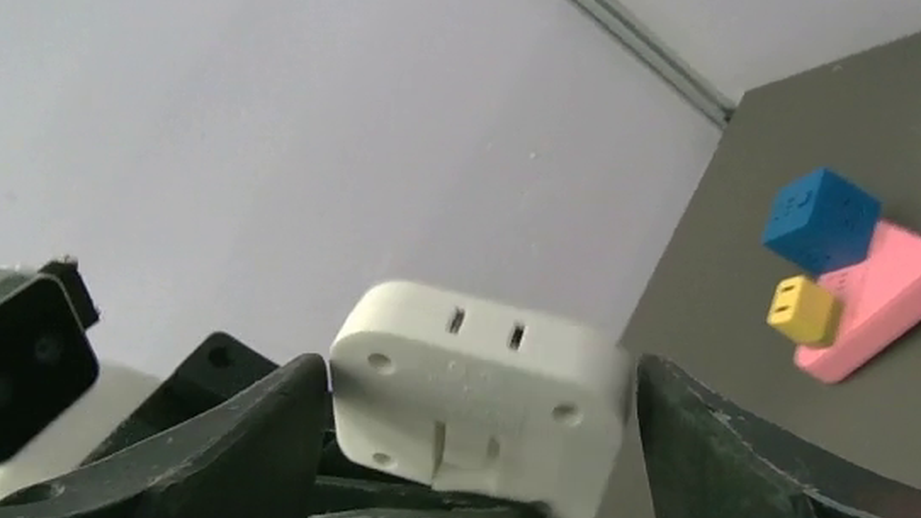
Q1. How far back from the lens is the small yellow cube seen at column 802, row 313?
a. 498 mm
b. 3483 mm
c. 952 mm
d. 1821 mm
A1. a. 498 mm

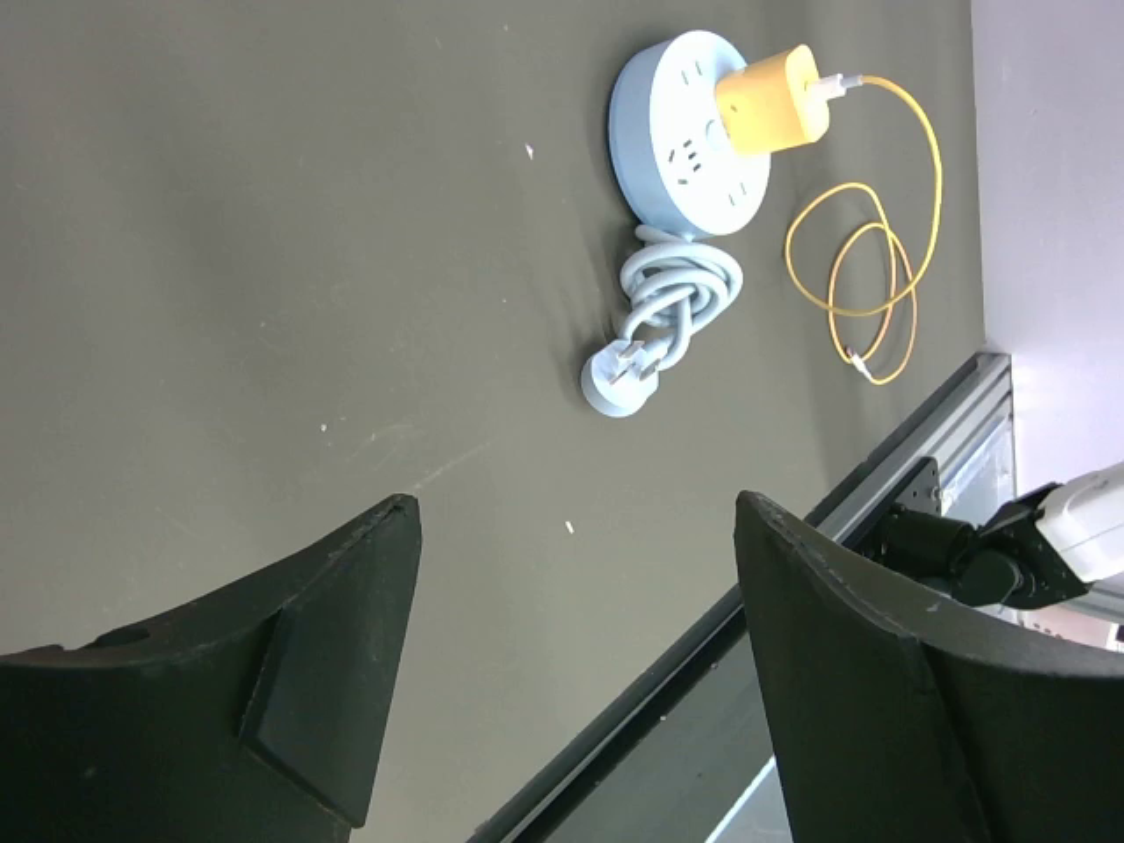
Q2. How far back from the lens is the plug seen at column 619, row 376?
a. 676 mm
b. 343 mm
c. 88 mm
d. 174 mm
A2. b. 343 mm

